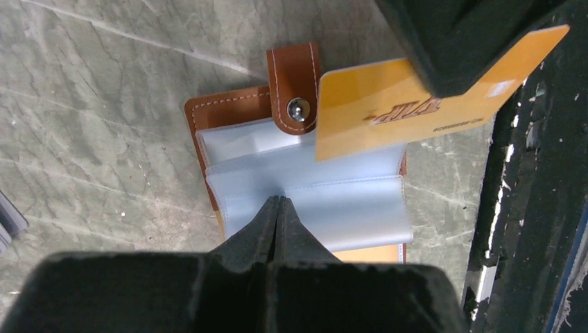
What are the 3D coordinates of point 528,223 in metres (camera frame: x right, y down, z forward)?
(0.149, 0.035, 0.188)

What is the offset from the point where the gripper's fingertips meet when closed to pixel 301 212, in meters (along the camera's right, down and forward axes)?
(0.010, 0.005, 0.004)

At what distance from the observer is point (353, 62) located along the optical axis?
0.145m

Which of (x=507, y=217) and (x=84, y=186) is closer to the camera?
(x=84, y=186)

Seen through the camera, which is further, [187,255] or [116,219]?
[116,219]

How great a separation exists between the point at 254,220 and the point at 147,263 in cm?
7.5

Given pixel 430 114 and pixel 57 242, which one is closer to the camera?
pixel 430 114

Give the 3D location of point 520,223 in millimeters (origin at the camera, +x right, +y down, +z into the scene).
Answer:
(144, 35, 187)

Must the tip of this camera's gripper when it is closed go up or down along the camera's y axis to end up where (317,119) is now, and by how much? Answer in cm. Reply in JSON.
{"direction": "up", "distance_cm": 3.5}

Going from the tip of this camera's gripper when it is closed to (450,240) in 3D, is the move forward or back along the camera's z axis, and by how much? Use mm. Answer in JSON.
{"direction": "forward", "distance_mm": 38}

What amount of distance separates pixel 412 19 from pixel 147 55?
11.7 cm

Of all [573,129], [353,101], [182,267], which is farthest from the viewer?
[573,129]

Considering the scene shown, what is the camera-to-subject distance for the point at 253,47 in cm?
13.8

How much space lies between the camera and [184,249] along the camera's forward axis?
0.557 feet

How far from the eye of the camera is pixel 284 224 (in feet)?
0.341

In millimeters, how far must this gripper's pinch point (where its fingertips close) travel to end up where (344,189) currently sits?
33

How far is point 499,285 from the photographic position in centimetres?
20.4

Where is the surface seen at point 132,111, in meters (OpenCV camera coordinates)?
(-0.077, -0.027, 0.142)

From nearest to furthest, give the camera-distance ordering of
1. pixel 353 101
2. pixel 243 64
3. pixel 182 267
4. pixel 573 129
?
pixel 182 267
pixel 353 101
pixel 243 64
pixel 573 129

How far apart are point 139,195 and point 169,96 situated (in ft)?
0.181

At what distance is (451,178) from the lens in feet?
0.566

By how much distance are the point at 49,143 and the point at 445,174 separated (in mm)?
208

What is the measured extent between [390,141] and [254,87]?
2.53 inches

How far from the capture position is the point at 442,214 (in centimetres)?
18.0

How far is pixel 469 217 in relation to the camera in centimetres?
18.3

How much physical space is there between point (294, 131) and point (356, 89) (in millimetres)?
37

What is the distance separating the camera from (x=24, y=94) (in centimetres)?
13.5
